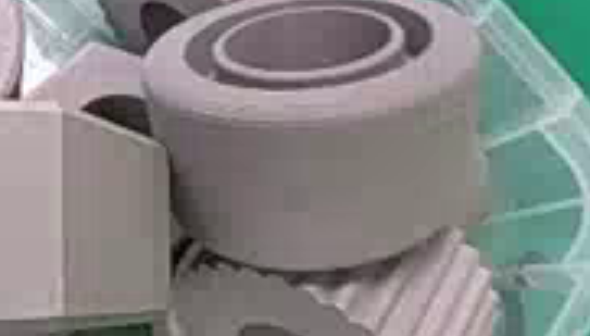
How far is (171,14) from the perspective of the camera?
0.968 feet

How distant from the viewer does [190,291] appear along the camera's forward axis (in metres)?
0.24

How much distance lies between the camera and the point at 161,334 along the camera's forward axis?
269 millimetres

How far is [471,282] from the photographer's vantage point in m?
0.23

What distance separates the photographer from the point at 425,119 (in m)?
0.19

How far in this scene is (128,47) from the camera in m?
0.32

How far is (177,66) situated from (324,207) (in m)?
0.06

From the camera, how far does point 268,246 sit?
0.20 meters

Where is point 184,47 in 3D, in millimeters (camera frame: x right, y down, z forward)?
(-35, -37, 221)

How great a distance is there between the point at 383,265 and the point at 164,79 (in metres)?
0.09

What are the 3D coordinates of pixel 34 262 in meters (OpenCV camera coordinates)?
(-0.052, 0.019, 0.137)

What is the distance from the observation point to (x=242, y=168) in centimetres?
19.1

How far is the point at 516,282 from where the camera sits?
0.29 m

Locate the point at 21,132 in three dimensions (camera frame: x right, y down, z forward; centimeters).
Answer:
(-5.6, -0.7, 14.2)
